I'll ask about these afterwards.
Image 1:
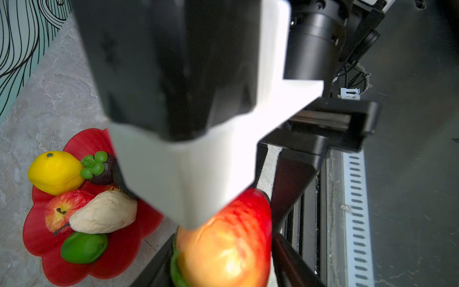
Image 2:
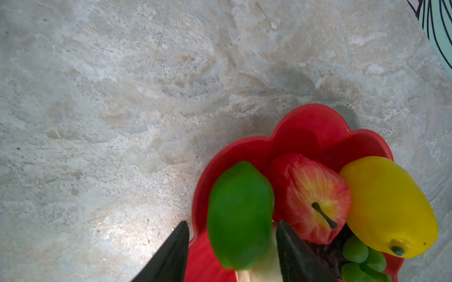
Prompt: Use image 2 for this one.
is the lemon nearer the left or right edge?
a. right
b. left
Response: a

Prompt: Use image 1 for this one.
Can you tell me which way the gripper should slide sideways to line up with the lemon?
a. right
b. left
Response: b

